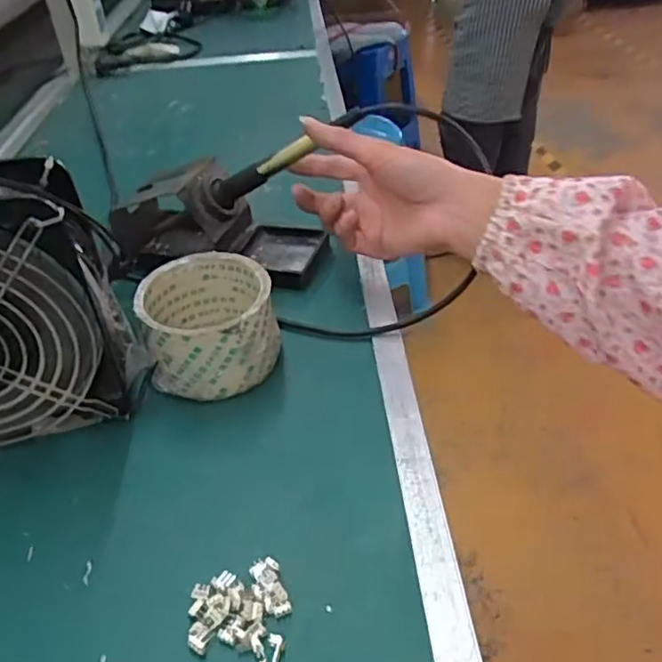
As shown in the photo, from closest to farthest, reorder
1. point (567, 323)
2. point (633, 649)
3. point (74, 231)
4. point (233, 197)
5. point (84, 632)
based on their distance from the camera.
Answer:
point (84, 632) → point (74, 231) → point (567, 323) → point (233, 197) → point (633, 649)

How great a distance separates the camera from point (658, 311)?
1.172 feet

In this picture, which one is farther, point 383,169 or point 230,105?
point 230,105

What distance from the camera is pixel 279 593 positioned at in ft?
0.914

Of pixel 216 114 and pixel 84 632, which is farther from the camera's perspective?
pixel 216 114

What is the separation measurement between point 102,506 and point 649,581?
1136mm

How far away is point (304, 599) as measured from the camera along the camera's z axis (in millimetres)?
278

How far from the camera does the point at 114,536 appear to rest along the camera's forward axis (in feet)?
1.017

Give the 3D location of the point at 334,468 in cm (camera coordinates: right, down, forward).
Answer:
(0.2, 7.5, 33.7)

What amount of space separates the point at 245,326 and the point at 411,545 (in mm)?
153

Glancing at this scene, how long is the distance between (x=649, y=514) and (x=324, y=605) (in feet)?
3.839

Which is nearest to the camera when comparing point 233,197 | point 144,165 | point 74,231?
point 74,231

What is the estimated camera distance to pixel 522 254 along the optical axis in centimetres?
38.9

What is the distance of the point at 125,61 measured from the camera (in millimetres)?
964

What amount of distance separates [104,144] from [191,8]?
0.670m

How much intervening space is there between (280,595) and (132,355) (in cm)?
16.5

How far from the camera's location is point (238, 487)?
1.079 ft

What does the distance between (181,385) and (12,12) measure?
866 millimetres

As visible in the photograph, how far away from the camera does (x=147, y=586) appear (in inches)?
11.34

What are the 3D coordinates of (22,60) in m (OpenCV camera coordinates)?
(-0.496, -0.436, 0.994)

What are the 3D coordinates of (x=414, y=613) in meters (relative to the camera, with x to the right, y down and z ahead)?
(0.036, 0.123, 0.268)

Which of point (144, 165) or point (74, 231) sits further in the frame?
point (144, 165)

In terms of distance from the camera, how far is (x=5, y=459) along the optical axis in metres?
0.358
